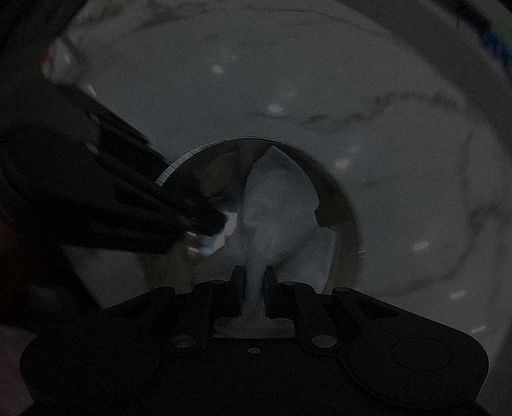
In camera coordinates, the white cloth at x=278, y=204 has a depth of 14.4 centimetres.
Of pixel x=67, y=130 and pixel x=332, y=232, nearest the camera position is pixel x=67, y=130.
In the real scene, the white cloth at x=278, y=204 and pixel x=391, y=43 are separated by 39.2 centimetres, point to point.
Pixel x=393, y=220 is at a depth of 21.2 centimetres.
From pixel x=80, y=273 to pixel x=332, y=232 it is 23.0 centimetres.
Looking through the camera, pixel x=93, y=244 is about 7.2 centimetres away.
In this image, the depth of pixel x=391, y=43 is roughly 28.4 centimetres.
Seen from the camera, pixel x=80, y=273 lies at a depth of 18.8 centimetres.
